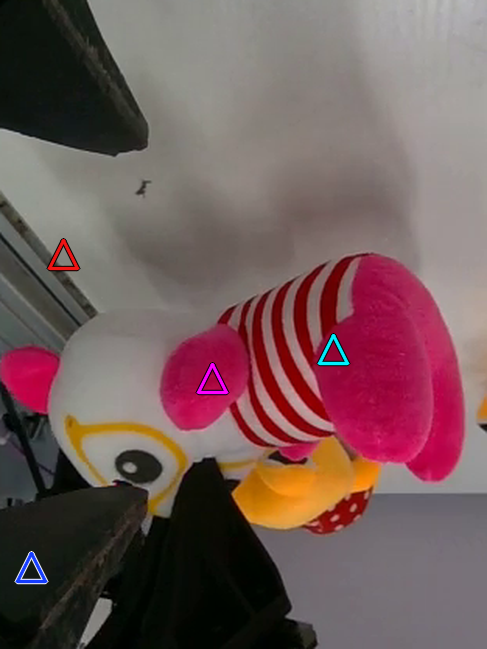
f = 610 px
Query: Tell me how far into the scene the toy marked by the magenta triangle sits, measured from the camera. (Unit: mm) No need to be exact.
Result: Approximately 216 mm.
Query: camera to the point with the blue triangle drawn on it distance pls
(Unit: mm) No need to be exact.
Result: 93 mm.
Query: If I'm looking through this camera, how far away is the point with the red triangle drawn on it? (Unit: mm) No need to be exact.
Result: I'd say 336 mm.
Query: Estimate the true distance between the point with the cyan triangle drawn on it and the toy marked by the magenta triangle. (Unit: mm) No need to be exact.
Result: The distance is about 46 mm.
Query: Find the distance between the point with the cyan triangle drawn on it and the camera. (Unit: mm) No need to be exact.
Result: Roughly 196 mm from the viewpoint.
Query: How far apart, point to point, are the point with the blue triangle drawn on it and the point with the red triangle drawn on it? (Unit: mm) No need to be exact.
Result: Close to 264 mm.
